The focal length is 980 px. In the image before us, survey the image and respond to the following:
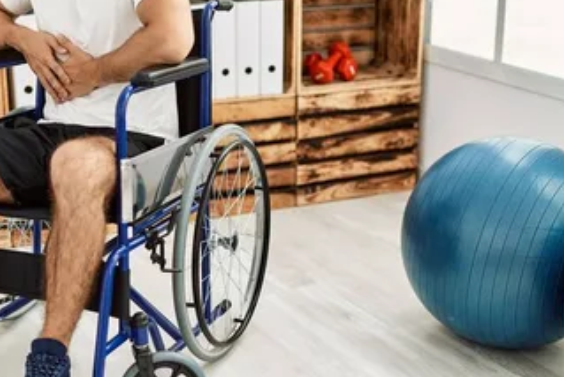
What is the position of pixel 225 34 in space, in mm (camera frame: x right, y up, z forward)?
(-187, 510, 3218)

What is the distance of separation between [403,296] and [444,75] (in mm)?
1108

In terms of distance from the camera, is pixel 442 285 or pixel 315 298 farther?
pixel 315 298

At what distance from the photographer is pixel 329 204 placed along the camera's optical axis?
3.57 m

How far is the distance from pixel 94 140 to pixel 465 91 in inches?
73.0

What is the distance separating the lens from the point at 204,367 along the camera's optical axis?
238 centimetres

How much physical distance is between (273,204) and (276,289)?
0.68 metres

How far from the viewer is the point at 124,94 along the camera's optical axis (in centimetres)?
191

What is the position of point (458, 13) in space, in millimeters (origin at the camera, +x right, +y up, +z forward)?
(636, 631, 3541)

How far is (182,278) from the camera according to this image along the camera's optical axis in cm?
210

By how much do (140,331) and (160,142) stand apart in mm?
456

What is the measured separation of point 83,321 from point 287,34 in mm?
1296

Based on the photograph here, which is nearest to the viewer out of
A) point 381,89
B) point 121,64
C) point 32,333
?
point 121,64

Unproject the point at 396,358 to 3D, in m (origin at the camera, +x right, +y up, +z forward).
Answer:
(0.28, -0.41, 2.46)

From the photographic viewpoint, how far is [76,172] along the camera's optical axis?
6.29 feet

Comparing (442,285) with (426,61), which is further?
(426,61)

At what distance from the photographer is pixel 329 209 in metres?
3.51

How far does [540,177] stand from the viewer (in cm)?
230

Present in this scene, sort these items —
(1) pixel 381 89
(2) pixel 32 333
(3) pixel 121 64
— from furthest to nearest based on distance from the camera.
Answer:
1. (1) pixel 381 89
2. (2) pixel 32 333
3. (3) pixel 121 64

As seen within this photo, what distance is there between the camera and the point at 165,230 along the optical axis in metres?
2.19

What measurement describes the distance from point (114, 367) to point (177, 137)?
577 mm

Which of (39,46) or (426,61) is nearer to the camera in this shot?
(39,46)

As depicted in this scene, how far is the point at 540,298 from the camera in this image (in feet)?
7.52
